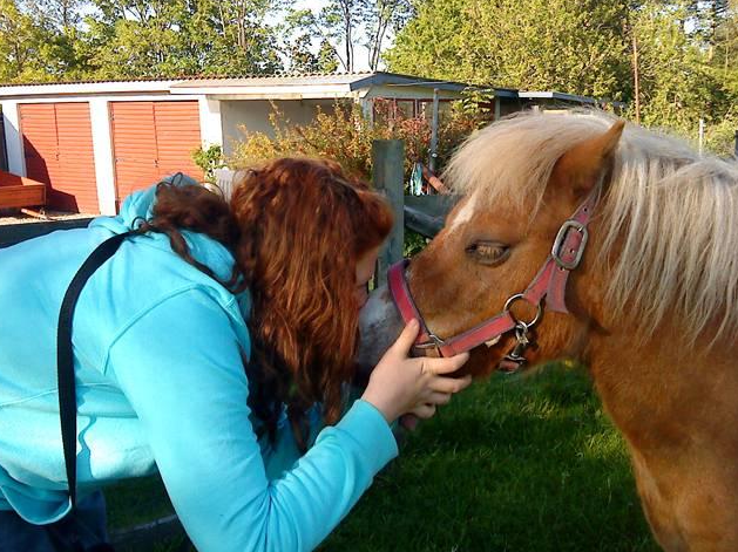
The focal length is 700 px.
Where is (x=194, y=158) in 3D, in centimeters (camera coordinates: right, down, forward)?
(-400, -268, 1598)

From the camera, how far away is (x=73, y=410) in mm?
1347

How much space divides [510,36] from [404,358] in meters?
24.7

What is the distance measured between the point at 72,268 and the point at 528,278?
42.8 inches

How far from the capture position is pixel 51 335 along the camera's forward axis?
53.9 inches

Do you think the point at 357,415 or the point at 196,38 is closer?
the point at 357,415

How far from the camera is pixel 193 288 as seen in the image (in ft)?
4.24

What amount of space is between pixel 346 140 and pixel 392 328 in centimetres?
653

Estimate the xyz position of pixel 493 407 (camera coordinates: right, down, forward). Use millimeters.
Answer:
(756, 799, 4247)

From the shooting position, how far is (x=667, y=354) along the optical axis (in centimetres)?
179

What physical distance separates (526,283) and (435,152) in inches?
346

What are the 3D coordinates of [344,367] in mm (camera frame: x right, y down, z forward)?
(-57, 210, 1607)

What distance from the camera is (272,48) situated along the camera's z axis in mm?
34369

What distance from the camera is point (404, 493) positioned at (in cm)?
345

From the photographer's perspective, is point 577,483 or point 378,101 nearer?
point 577,483

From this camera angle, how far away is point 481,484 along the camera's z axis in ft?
11.5

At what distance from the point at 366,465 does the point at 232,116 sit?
16140 millimetres

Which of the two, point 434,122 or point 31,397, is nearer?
point 31,397

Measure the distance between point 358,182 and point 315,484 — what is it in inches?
28.4

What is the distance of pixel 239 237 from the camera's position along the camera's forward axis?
59.3 inches

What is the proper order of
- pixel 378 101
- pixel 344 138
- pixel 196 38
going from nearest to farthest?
1. pixel 344 138
2. pixel 378 101
3. pixel 196 38

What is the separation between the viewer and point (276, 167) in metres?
1.57

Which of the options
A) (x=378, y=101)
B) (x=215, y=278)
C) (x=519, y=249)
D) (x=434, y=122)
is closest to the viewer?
(x=215, y=278)
